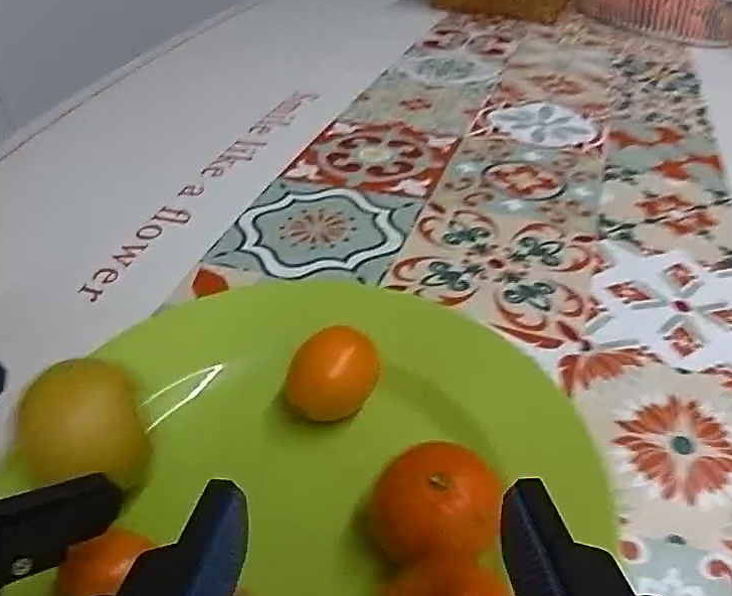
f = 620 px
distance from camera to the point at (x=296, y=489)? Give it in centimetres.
21.1 cm
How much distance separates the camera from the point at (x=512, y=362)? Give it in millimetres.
232 mm
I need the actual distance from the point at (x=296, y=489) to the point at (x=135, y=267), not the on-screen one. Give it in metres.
0.173 m
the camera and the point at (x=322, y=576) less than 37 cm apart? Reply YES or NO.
YES
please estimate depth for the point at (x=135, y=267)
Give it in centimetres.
32.3 cm
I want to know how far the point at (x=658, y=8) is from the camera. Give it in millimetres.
625 mm
